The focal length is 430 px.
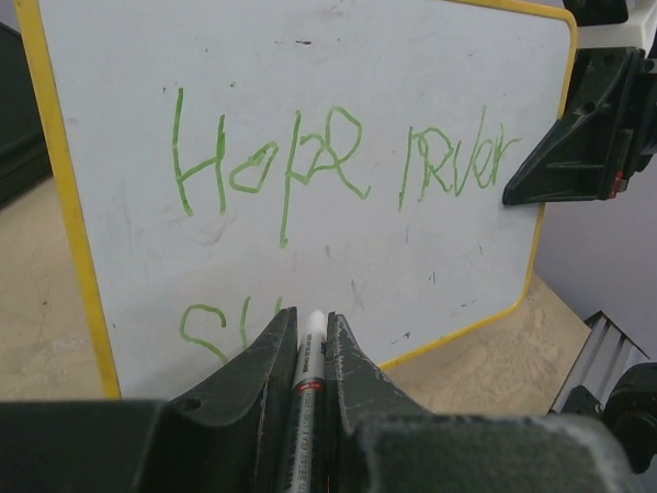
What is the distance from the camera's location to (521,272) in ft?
1.064

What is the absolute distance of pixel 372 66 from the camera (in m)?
0.198

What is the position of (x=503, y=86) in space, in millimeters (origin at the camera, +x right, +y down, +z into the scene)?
(103, -94, 249)

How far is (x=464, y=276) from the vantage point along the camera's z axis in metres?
0.285

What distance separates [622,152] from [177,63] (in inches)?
11.48

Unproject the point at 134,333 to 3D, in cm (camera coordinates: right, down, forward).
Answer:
(-7.9, 3.5, 17.4)

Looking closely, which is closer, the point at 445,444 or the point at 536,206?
the point at 445,444

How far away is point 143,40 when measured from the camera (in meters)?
0.146

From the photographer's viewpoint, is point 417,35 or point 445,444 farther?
point 417,35

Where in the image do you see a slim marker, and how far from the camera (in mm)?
[307, 366], 115 mm

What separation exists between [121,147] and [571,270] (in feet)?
2.382

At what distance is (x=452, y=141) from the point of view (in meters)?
0.241

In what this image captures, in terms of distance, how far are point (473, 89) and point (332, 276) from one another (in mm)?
130

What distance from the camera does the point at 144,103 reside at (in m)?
0.152

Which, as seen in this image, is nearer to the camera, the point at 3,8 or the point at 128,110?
the point at 128,110

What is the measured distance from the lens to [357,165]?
210 mm

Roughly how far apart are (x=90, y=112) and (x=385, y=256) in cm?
15.5

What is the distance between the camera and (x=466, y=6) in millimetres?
216
